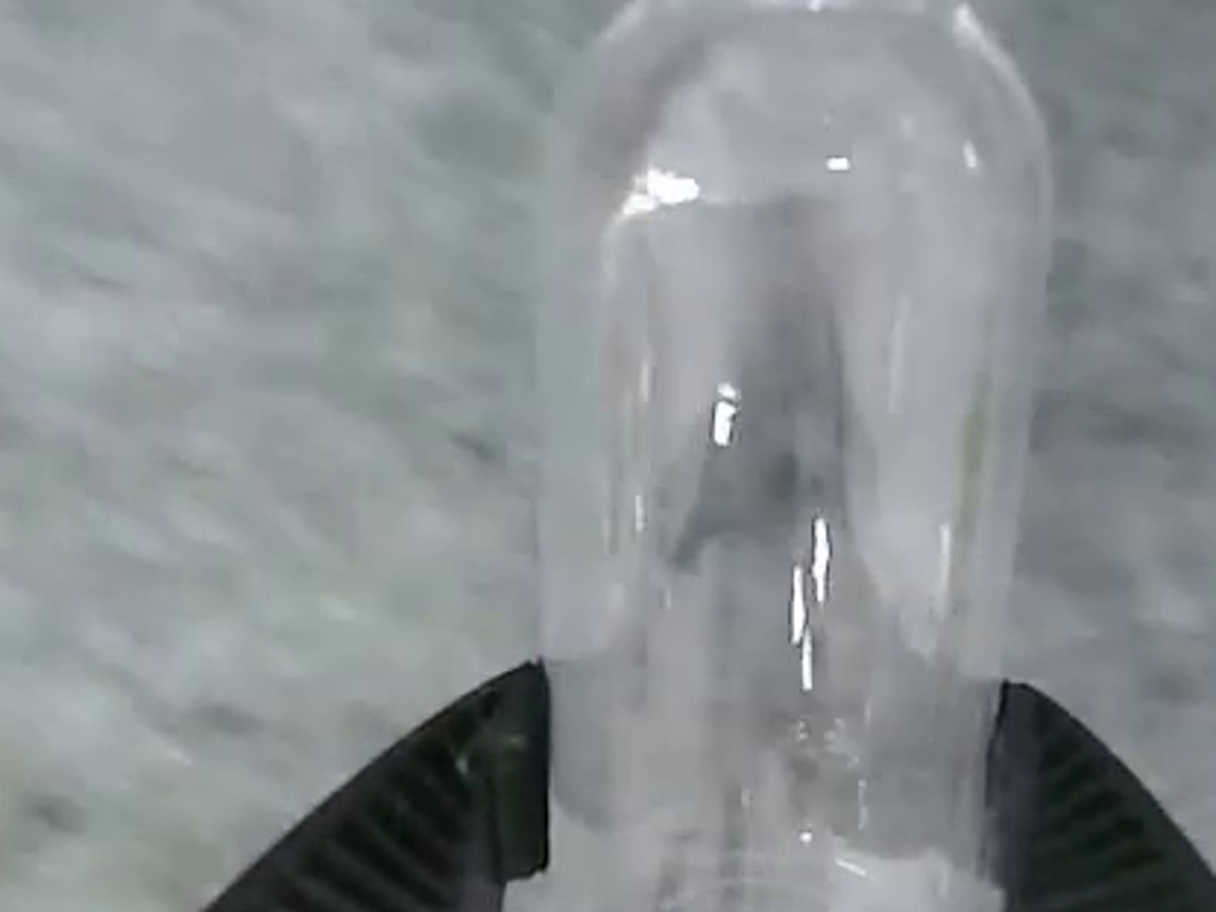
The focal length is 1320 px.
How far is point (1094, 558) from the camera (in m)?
0.143
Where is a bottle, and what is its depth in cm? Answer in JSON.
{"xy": [795, 274], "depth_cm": 11.5}
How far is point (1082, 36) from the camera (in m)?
0.123
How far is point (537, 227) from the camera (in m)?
0.128
